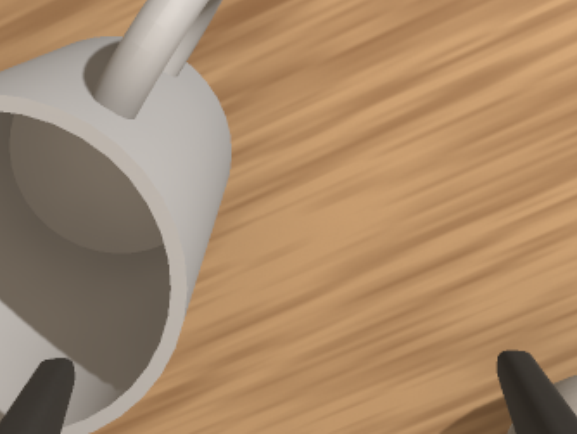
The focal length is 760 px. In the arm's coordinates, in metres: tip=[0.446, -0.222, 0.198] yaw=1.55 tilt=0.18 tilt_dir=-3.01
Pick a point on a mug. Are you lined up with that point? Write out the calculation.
Mug: pixel (33, 222)
Where the gripper would land: (291, 179)
Offset right in the image ≈ -0.078 m
Offset up in the image ≈ -0.011 m
Image right, in the arm's axes = (cos(yaw), sin(yaw)) = (cos(1.55), sin(1.55)) = (0.021, 1.000)
Image up, in the arm's axes = (-sin(yaw), cos(yaw)) = (-1.000, 0.021)
Move = offset right * image right + offset up * image up = -0.078 * (0.021, 1.000) + (-0.011) * (-1.000, 0.021) = (0.009, -0.078) m
Goal = tip + move = (0.446, -0.222) + (0.009, -0.078) = (0.455, -0.300) m
Distance to move = sqrt(0.009^2 + (-0.078)^2) = 0.079 m
Lined up (within 0.02 m)? 0.079 >= 0.02, so no
